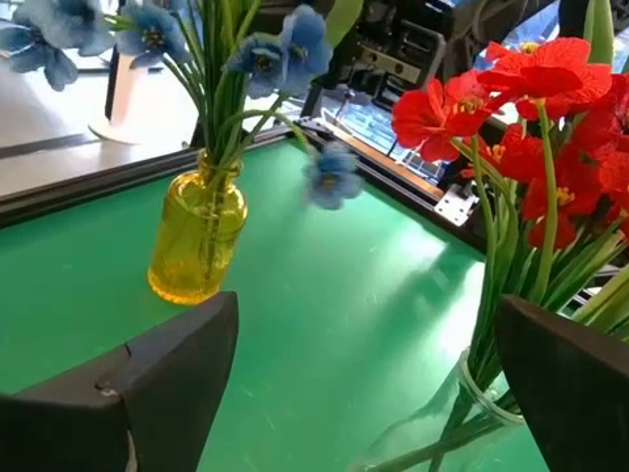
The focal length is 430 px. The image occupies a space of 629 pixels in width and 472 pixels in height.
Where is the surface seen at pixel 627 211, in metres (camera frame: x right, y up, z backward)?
(0.105, 0.008, -0.138)

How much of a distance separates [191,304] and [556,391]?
0.34 m

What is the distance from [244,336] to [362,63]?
0.24 metres

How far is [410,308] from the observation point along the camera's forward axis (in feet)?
1.68

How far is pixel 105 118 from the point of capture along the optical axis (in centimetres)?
284.6

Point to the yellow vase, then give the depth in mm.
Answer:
(195, 239), 329 mm

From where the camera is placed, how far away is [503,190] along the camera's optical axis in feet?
0.54

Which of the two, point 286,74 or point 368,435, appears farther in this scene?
point 368,435

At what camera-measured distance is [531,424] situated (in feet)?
0.28

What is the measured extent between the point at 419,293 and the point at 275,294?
0.21 meters

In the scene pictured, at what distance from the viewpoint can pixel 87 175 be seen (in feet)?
1.50

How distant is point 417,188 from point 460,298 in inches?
11.54

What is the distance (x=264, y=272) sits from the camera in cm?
46.0

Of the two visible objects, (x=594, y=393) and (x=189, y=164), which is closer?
(x=594, y=393)

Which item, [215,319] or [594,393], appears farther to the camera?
[215,319]

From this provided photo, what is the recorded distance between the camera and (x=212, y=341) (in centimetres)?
9.0

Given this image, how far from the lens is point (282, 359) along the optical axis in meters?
0.37

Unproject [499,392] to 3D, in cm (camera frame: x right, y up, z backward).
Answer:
(9.6, -8.1, -21.5)
